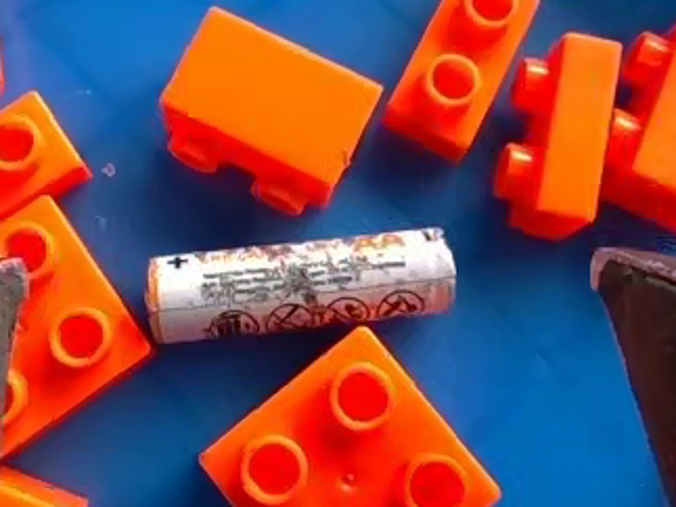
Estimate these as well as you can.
Find the depth of the point at (x=448, y=3).
A: 13.8 cm
B: 3.2 cm
C: 6.6 cm
A

Find the depth of the point at (x=235, y=443).
A: 11.2 cm
B: 51.4 cm
C: 24.0 cm
D: 110.5 cm
A

Find the depth of the point at (x=86, y=409).
A: 12.4 cm
B: 17.8 cm
C: 36.6 cm
D: 25.5 cm
A

Find the depth of the point at (x=168, y=283).
A: 12.0 cm
B: 20.8 cm
A

Find the depth of the point at (x=587, y=99).
A: 13.4 cm
B: 9.4 cm
A

Find the depth of the point at (x=241, y=15).
A: 14.3 cm
B: 26.0 cm
A

Along the viewing direction, how far away is the point at (x=421, y=21)?
A: 14.8 cm
B: 22.6 cm
C: 34.5 cm
A

What is the true 3D distance from the point at (x=168, y=283) to the point at (x=86, y=409)?
A: 5.1 cm
B: 2.4 cm
B

